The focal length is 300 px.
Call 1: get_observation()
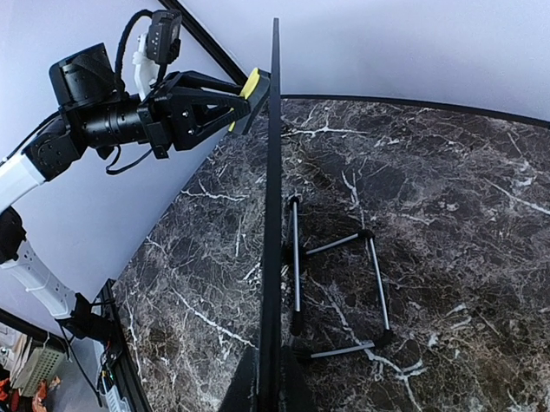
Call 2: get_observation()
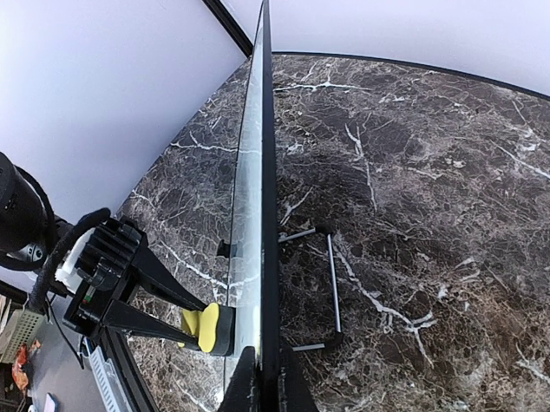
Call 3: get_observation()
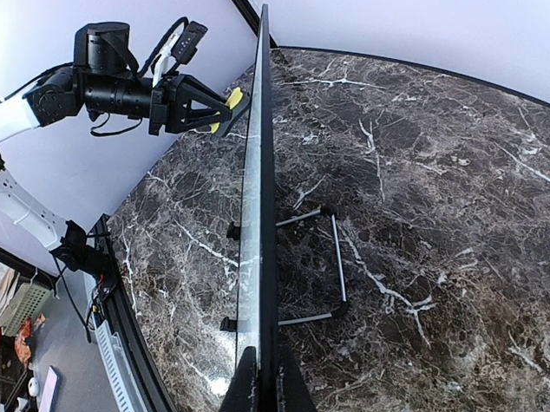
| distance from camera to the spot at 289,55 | 720 mm |
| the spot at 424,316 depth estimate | 278 mm |
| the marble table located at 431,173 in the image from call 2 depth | 340 mm |
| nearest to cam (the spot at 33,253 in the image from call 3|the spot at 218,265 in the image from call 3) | the spot at 218,265 in the image from call 3 |
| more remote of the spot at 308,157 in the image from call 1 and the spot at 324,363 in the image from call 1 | the spot at 308,157 in the image from call 1 |
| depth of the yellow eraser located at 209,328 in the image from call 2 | 202 mm |
